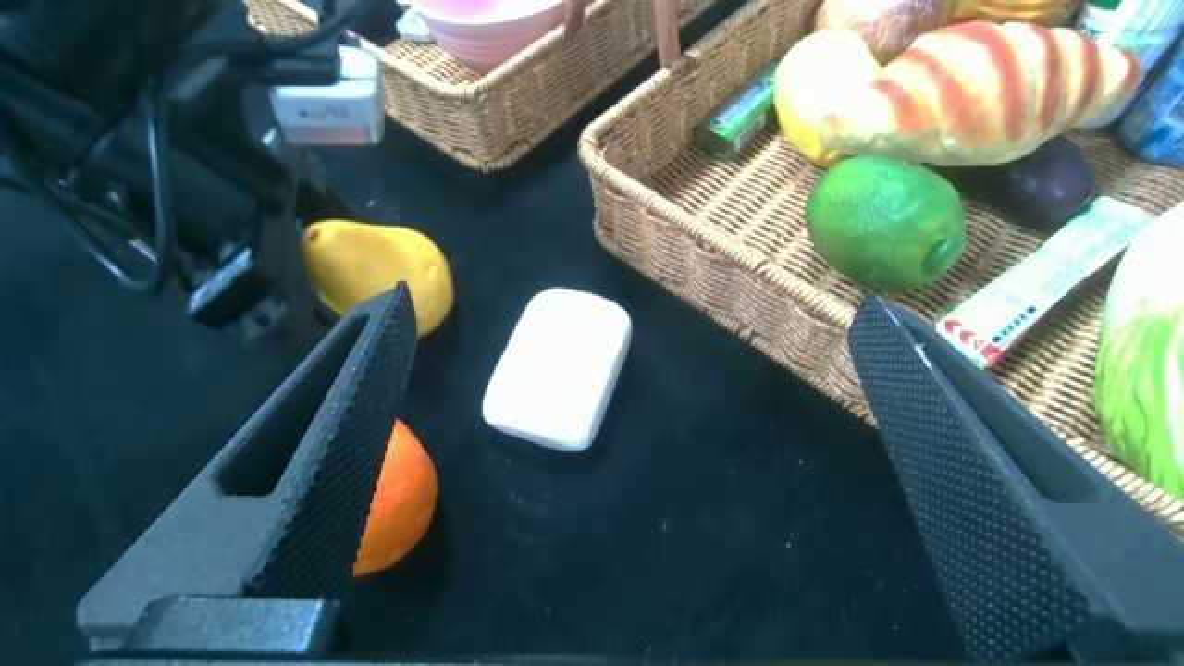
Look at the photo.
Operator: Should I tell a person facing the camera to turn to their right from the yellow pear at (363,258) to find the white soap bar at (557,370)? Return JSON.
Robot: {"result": "no"}
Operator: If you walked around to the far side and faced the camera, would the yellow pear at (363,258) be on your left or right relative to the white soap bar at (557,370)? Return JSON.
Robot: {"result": "right"}
